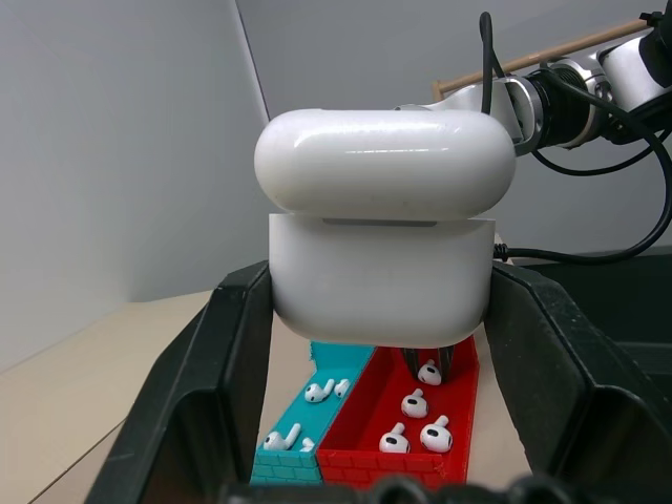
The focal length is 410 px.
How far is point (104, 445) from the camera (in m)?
0.350
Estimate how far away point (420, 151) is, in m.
0.073
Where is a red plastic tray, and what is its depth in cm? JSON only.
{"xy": [351, 461], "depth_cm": 21.1}
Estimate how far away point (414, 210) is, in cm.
7.8
